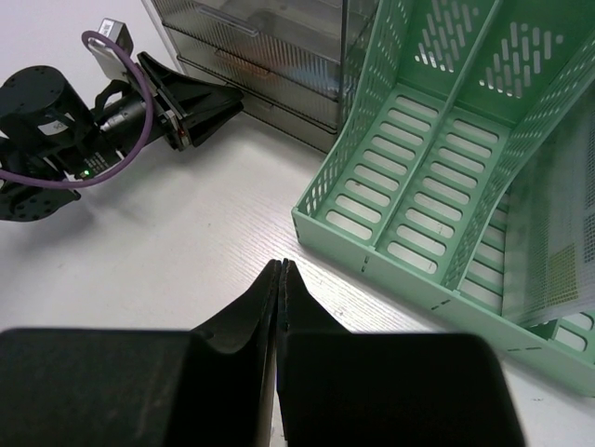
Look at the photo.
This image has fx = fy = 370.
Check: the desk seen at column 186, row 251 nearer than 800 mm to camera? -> Yes
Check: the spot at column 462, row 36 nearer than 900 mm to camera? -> Yes
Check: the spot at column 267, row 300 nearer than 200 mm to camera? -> Yes
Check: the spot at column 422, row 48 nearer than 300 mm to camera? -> No
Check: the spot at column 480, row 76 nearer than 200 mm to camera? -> No
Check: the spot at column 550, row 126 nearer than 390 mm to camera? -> Yes
